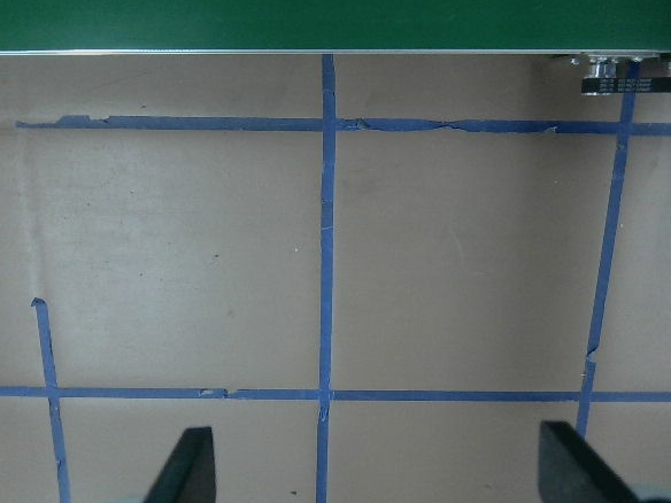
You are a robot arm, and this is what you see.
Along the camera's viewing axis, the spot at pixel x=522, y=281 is 46.4 cm out.
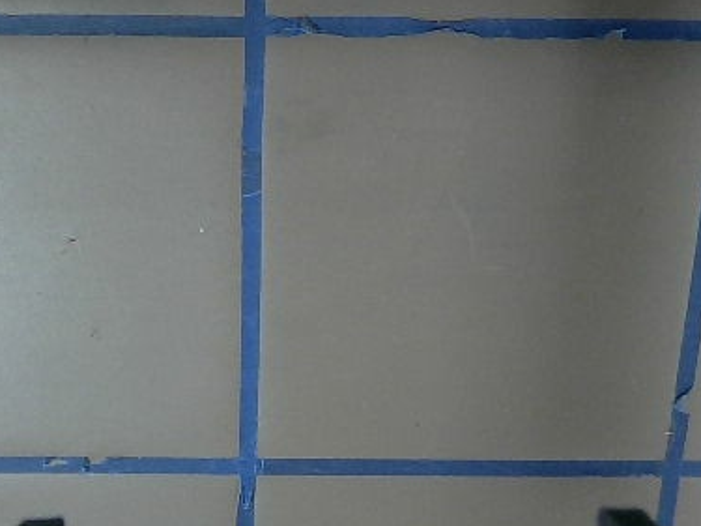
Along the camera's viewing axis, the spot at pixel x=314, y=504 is 50.2 cm out.
